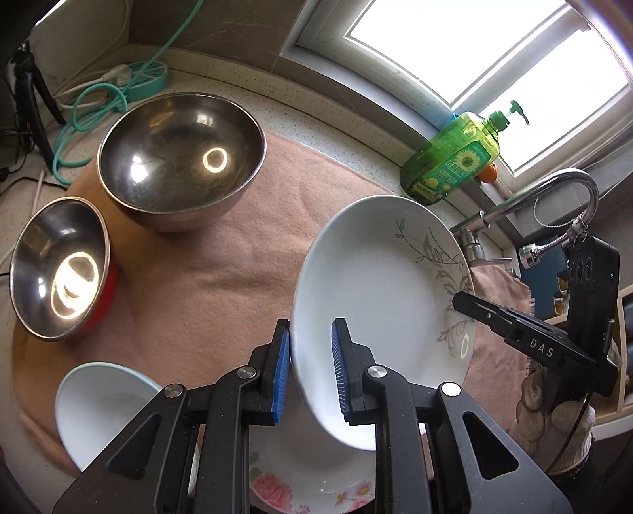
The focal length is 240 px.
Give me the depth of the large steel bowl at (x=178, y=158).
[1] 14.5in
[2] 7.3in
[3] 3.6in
2
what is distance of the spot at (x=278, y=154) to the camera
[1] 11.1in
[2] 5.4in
1
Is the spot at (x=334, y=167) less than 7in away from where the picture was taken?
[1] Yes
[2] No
2
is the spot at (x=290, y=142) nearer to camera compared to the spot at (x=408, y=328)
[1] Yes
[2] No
2
